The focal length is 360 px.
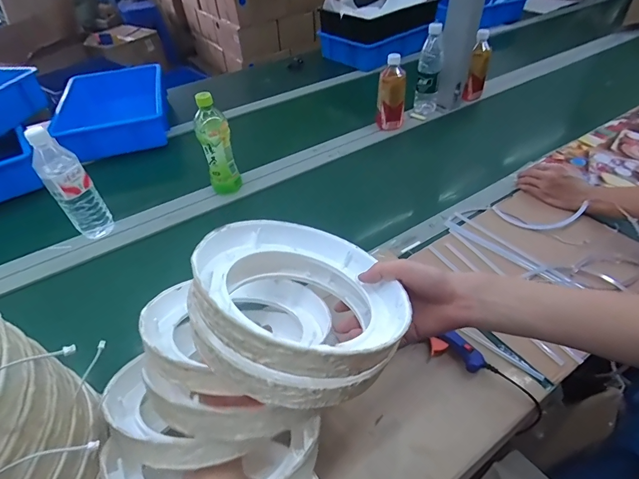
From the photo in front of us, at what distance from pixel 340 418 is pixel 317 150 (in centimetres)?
72.0

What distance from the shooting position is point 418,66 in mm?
1001

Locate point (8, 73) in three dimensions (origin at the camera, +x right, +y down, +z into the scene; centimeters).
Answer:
(-82.2, -43.9, 95.3)

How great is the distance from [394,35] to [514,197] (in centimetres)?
84.1

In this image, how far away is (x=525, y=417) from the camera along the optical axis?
465 mm

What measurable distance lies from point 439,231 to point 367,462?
439mm

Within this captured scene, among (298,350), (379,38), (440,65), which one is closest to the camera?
(298,350)

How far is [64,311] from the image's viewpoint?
776 millimetres

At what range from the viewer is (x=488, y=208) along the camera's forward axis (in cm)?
72.8

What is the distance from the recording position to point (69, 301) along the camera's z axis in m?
0.782

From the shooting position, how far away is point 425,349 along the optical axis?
0.514 meters

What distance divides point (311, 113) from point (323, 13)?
0.361m

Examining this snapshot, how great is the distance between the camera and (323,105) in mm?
1378

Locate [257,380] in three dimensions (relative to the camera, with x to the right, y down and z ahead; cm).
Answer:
(-4.9, 11.3, 28.8)

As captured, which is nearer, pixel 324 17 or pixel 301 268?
pixel 301 268

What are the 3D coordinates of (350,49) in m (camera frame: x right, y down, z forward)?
(0.116, -0.720, 1.369)

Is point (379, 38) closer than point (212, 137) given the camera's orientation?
No

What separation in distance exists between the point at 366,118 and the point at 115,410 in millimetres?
1311

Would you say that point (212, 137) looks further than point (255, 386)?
Yes

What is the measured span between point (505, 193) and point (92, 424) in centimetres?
83.0

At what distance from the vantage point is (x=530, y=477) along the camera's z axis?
486 millimetres

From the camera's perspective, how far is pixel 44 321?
746 mm

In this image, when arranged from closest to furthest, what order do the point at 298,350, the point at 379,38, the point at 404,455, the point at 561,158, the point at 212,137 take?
the point at 298,350
the point at 404,455
the point at 212,137
the point at 561,158
the point at 379,38
